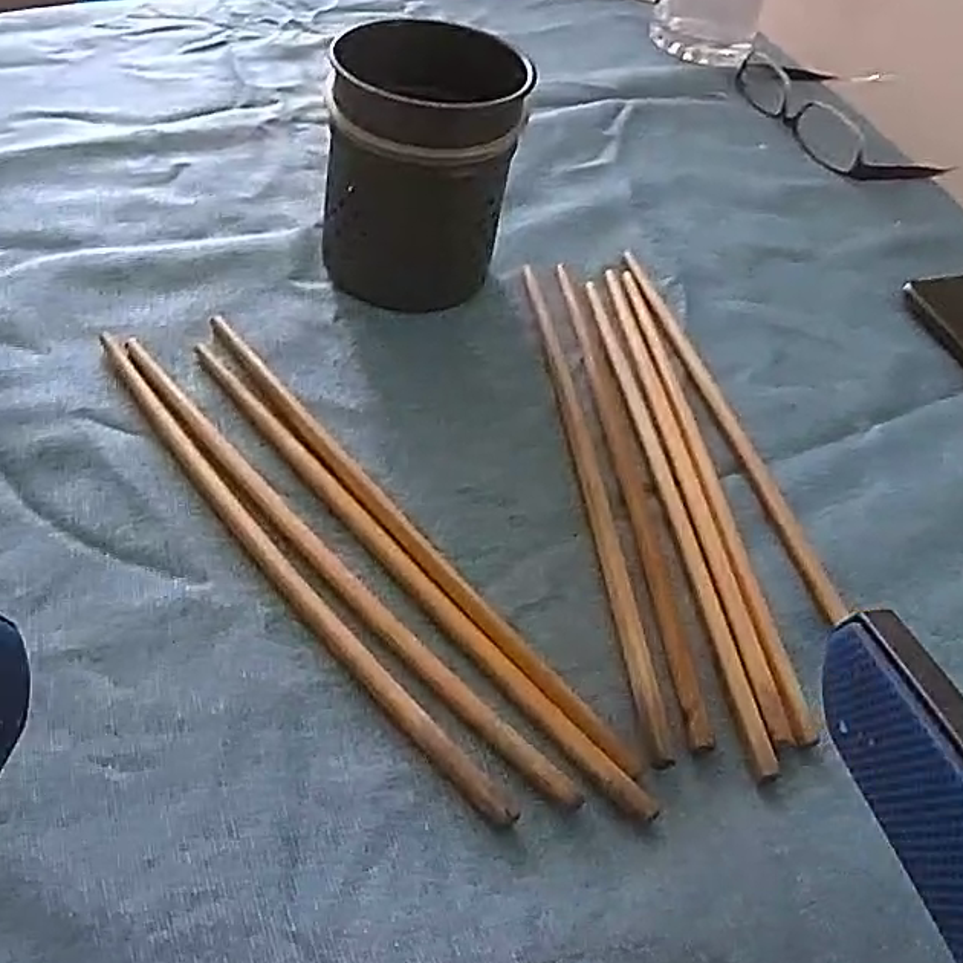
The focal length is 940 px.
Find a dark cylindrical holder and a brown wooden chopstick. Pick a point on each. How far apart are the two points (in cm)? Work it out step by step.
Dark cylindrical holder: pixel (431, 136), depth ≈ 33.8 cm
Brown wooden chopstick: pixel (415, 723), depth ≈ 24.8 cm
Gap in the image plane ≈ 18.2 cm
Depth gap = 33.8 - 24.8 = 9.0 cm
Distance = √(gap in the image plane² + depth gap²) = √(18.2² + 9.0²) = 20.3 cm
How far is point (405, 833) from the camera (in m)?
0.227
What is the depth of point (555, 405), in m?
0.361
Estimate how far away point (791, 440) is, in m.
0.357
